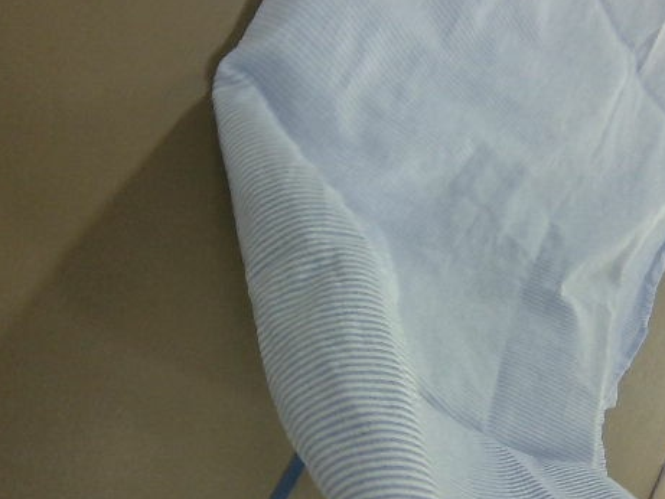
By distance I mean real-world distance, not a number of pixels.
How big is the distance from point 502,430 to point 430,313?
101mm

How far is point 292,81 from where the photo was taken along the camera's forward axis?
0.281 meters

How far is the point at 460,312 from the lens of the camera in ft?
1.225

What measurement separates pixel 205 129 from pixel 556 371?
27.5 centimetres

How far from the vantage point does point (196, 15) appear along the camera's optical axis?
260 millimetres

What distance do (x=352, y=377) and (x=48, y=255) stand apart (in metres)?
0.127

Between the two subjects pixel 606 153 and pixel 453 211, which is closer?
pixel 453 211

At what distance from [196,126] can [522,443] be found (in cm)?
28.0

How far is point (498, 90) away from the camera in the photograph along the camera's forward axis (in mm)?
356

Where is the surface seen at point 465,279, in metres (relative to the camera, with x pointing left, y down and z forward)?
(-0.074, 0.016, 0.369)

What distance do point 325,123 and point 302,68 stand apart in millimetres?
25

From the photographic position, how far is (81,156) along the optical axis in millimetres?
246

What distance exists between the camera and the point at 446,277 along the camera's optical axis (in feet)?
1.182

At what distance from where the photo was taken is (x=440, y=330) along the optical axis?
36.7 cm

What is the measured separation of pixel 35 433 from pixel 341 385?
0.136m

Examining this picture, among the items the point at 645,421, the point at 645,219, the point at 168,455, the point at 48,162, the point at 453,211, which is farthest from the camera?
the point at 645,421

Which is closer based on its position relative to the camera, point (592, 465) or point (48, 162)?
point (48, 162)

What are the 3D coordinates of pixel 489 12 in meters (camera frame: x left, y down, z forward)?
(-0.080, -0.121, 0.343)

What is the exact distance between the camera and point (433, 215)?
343 mm

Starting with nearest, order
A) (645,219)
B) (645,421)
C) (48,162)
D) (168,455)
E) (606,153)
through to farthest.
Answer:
(48,162) < (168,455) < (606,153) < (645,219) < (645,421)

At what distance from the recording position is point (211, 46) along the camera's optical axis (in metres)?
0.265

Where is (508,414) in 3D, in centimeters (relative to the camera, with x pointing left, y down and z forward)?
(-10.7, 10.1, 40.4)
